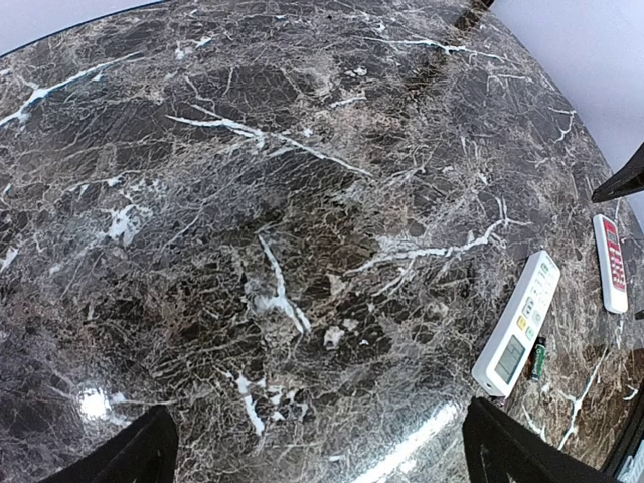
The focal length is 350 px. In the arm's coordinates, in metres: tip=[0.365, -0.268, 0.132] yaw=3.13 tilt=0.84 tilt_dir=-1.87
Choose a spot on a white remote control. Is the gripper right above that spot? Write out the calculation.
White remote control: at (504, 356)
Where the gripper would land: (263, 398)
Gap right in the image ≈ 0.184 m
Gap up in the image ≈ 0.018 m
Image right, in the arm's axes = (cos(yaw), sin(yaw)) = (cos(3.13), sin(3.13)) = (-1.000, 0.012)
Image up, in the arm's axes = (-sin(yaw), cos(yaw)) = (-0.012, -1.000)
Move = gap right × image right + gap up × image up = 0.184 × (-1.000, 0.012) + 0.018 × (-0.012, -1.000) = (-0.184, -0.016) m
Goal = tip + move = (0.365, -0.268) + (-0.184, -0.016) = (0.181, -0.284) m
Length of the move = √((-0.184)² + (-0.016)²) = 0.185 m
Lined up (within 0.02 m)? 0.185 ≥ 0.02, so no
